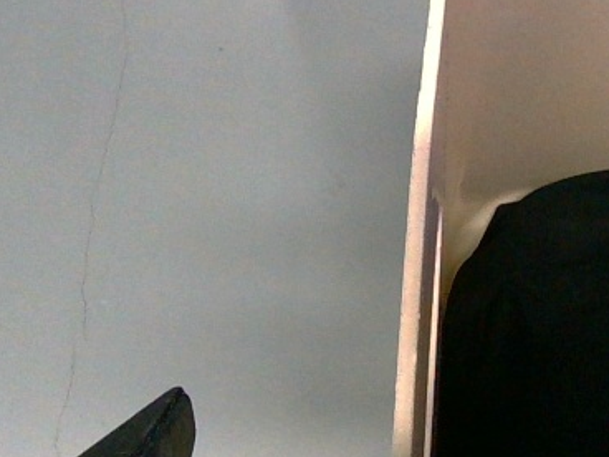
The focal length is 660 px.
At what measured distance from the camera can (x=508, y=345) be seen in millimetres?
284

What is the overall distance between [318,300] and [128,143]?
0.484 ft

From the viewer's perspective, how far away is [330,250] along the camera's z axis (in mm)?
362

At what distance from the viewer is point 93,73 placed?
16.72 inches

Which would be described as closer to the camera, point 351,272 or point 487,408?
point 487,408

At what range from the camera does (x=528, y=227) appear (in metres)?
0.303

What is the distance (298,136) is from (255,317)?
107 mm

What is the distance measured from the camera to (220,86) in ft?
1.338

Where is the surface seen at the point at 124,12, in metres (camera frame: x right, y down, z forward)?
(-0.108, -0.131, 0.436)

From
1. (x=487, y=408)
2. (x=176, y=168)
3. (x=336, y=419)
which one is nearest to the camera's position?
(x=487, y=408)

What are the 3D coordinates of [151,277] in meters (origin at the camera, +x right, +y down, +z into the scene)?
(-0.082, 0.027, 0.374)

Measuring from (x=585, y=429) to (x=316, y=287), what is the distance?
0.509 ft

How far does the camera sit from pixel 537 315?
28.6 centimetres

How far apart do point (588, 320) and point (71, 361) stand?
266 millimetres

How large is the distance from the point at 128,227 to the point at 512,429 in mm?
236

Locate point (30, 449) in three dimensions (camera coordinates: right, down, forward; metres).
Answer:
(-0.141, 0.115, 0.353)

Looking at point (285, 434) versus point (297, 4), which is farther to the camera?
point (297, 4)

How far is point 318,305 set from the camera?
0.353 metres

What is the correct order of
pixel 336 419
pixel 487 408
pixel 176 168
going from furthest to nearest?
pixel 176 168 → pixel 336 419 → pixel 487 408

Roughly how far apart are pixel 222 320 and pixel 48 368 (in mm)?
96

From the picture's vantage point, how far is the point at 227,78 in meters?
0.409

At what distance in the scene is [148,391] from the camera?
1.157 ft

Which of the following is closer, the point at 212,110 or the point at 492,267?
the point at 492,267
